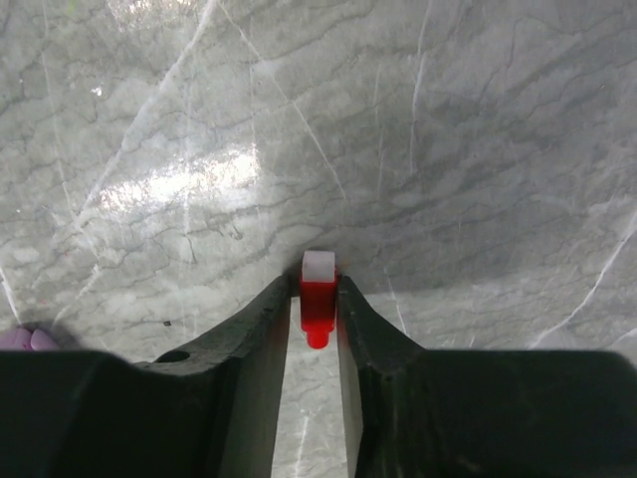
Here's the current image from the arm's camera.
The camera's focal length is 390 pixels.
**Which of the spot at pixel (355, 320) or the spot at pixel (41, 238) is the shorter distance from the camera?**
spot at pixel (355, 320)

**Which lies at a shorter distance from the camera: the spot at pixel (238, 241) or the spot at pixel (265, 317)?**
spot at pixel (265, 317)

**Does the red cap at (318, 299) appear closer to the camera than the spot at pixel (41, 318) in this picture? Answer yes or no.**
yes

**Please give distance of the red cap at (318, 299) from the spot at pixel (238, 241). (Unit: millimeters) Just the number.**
35

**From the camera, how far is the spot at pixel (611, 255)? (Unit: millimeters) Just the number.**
141

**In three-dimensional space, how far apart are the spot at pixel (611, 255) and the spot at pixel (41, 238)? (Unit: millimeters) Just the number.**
209

